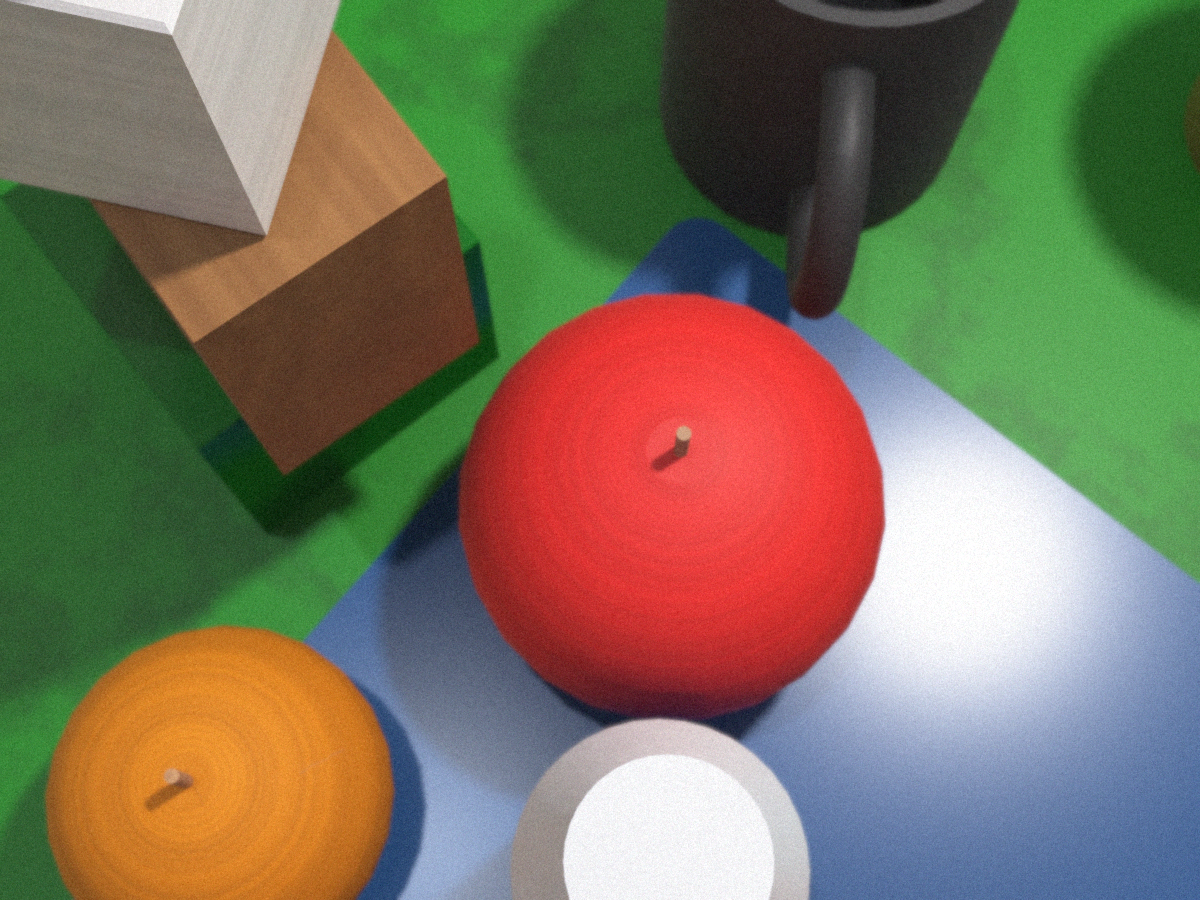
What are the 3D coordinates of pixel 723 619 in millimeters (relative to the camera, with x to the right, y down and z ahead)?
(21, 29, 281)

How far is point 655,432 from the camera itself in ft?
0.92

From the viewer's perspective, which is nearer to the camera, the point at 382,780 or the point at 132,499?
the point at 382,780

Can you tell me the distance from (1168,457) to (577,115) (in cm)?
15.6

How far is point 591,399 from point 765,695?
0.215ft

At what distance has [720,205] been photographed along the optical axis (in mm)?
374

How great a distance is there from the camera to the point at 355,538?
35.4 cm

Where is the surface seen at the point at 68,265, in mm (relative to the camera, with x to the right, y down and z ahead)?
(-99, -34, 302)

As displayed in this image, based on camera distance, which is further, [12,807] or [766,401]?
[12,807]

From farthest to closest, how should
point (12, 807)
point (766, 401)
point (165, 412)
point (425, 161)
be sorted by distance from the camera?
point (165, 412)
point (12, 807)
point (766, 401)
point (425, 161)

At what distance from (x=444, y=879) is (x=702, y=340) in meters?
0.13

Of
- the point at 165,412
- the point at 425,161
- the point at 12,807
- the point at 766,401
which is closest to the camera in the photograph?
the point at 425,161

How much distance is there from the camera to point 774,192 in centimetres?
35.5

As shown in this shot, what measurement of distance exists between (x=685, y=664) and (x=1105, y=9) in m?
0.21

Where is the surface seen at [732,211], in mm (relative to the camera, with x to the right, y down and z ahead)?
(31, -55, 373)

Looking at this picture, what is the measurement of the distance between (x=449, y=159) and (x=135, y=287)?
101mm

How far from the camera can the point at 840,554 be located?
0.946ft

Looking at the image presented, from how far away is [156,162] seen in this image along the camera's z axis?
213 millimetres

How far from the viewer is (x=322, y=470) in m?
0.34

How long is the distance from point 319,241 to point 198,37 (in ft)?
0.16

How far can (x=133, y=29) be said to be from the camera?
0.18m

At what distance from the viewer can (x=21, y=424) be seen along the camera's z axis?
361 mm
